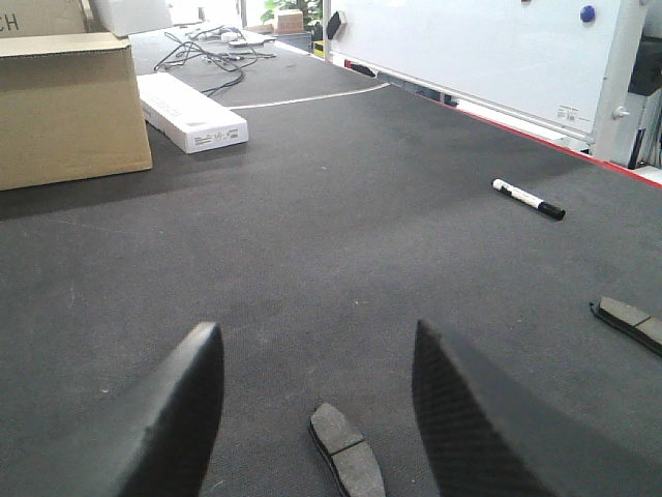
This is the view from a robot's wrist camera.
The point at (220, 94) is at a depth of 57.8 in.
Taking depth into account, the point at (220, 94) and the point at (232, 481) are 48.5 in apart.
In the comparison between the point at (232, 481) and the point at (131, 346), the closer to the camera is the point at (232, 481).
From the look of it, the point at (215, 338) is 4.4 in from the camera.
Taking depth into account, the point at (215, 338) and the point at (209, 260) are 23.1 in apart.
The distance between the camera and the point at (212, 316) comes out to 22.9 in.
